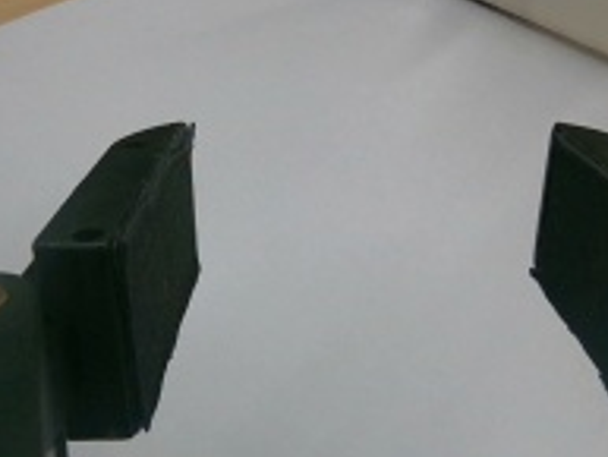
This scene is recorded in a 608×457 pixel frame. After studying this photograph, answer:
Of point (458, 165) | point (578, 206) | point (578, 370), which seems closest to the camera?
point (578, 206)

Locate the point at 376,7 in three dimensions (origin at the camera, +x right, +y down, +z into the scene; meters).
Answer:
(0.047, -0.143, 0.439)

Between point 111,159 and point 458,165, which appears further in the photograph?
point 458,165

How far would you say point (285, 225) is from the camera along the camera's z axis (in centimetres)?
30.0

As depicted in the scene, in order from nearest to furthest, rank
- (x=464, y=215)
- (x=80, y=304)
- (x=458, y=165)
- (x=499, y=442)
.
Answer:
(x=80, y=304), (x=499, y=442), (x=464, y=215), (x=458, y=165)

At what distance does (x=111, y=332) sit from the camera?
3.12 inches

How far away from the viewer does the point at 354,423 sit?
236 millimetres

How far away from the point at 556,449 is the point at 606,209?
0.554 feet

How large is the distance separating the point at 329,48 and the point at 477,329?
0.673ft

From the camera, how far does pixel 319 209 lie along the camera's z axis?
307mm

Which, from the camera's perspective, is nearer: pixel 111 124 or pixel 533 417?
pixel 533 417

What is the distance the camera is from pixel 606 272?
0.300 feet

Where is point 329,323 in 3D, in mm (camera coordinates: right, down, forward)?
(10, 36, 265)

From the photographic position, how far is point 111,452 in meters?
0.225

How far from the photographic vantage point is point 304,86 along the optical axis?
1.222 feet

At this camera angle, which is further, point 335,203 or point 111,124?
point 111,124

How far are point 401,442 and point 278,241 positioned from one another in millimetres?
100

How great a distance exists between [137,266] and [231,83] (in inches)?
11.89

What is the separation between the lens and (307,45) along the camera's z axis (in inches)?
15.80

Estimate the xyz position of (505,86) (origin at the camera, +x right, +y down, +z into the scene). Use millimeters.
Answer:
(115, -81, 385)

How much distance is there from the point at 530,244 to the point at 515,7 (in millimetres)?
201

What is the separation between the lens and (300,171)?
12.77 inches

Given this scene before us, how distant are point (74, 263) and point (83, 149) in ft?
0.863
